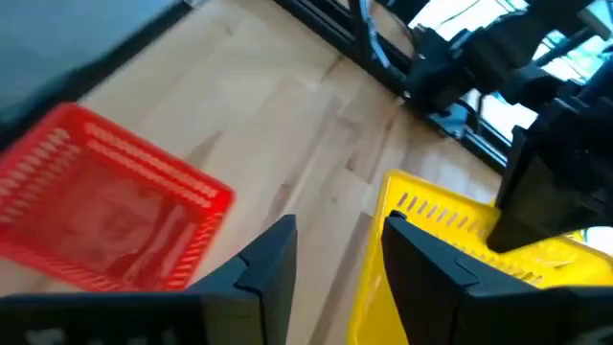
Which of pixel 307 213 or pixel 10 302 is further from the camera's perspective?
pixel 307 213

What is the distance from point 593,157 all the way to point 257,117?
0.312 m

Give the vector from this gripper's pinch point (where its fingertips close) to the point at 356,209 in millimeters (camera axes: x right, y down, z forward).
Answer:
(46, 27, 286)

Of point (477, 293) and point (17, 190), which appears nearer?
point (477, 293)

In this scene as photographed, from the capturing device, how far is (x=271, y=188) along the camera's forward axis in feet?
1.156

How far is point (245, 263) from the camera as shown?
0.225 ft

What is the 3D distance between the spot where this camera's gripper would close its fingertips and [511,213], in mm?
190

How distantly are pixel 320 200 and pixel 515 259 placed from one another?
0.203 metres

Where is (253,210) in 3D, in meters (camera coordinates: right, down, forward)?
(-0.063, 0.039, 0.333)

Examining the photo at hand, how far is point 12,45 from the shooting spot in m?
0.289

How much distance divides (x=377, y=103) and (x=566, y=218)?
329 mm

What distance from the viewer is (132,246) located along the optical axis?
26.9 centimetres

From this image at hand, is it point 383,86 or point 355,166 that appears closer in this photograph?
point 355,166

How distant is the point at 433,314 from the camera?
0.071m

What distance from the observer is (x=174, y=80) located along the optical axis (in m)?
0.349

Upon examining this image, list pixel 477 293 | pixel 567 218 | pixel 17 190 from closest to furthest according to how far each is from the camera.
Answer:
pixel 477 293, pixel 567 218, pixel 17 190

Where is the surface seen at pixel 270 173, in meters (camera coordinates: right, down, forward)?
(-0.048, 0.000, 0.359)

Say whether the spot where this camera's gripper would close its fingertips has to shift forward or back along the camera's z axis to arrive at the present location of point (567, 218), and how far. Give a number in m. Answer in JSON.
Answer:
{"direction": "forward", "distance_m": 0.087}

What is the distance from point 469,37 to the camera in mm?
421

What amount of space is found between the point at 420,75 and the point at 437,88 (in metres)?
0.037

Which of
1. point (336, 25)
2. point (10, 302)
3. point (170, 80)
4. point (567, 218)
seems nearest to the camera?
point (10, 302)

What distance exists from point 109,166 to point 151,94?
93 mm

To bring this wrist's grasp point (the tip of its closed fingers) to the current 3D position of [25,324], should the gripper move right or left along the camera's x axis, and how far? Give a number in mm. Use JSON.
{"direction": "left", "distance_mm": 43}

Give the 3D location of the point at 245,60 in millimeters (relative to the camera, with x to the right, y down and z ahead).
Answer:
(-86, -147, 403)

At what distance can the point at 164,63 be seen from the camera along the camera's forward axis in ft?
1.150

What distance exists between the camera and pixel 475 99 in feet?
1.777

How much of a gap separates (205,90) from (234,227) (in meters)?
0.165
